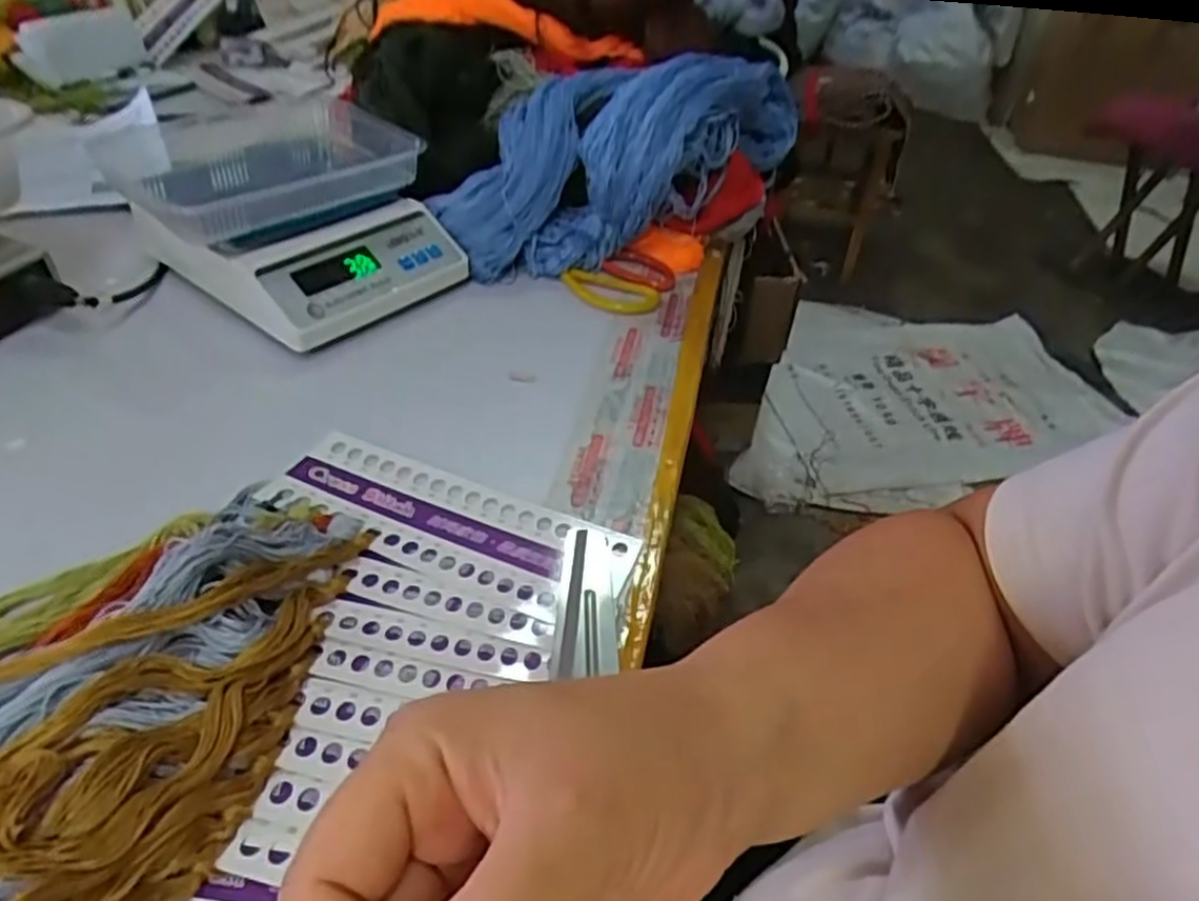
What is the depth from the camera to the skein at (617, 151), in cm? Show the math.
Edge pixels: (454, 240), (772, 65)
Real span across the view ≈ 36.6 cm
Span in the image = sqrt((772 - 454)^2 + (240 - 65)^2) = 363 px
Focal length ≈ 770 px
Depth = focal length * real span / span in the image = 770 * 36.6 / 363 = 77.6 cm
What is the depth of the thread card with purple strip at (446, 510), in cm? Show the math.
Edge pixels: (276, 479), (625, 602)
Real span across the view ≈ 24.2 cm
Span in the image = sqrt((625 - 276)^2 + (602 - 479)^2) = 370 px
Depth = focal length * real span / span in the image = 770 * 24.2 / 370 = 50.4 cm
